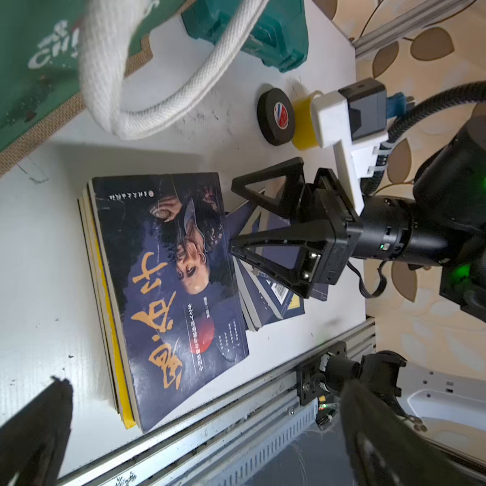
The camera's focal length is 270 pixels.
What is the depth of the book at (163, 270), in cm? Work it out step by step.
True size ≈ 20.5 cm
Endpoints: (146, 176), (187, 397)
Size in the image = √((187 − 146)² + (397 − 176)²) = 225 px
Distance = focal length × true size / size in the image = 270 × 20.5 / 225 = 24.6 cm
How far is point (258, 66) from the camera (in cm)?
46.0
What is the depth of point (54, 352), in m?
0.250
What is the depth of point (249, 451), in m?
0.406
